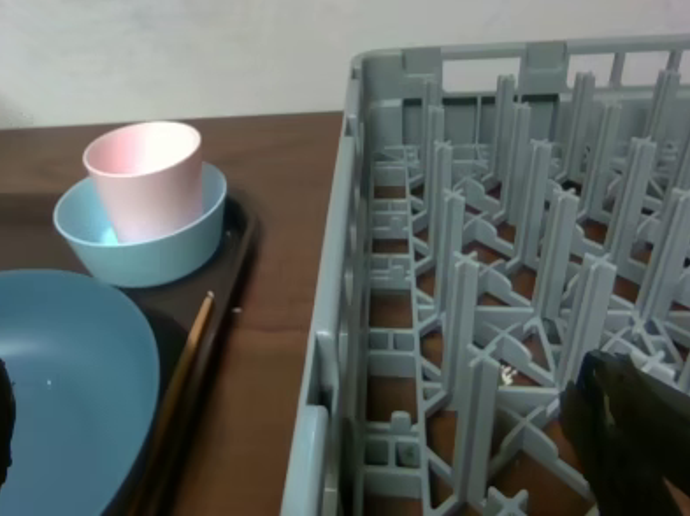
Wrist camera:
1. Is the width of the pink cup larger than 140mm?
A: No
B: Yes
A
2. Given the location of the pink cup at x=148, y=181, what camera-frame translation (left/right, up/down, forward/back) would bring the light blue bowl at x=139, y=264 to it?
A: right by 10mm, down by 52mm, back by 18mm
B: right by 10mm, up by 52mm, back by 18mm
B
